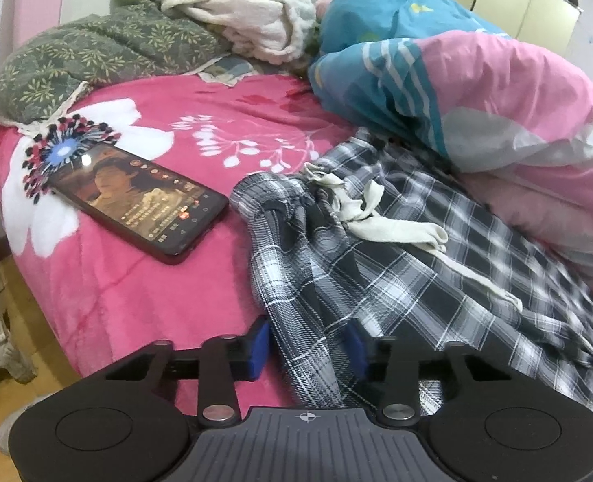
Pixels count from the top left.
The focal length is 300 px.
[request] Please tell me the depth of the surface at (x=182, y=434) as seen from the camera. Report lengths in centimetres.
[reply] 5.1 centimetres
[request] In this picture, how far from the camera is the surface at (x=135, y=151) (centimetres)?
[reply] 25.7 centimetres
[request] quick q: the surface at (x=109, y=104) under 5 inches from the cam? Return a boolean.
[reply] false
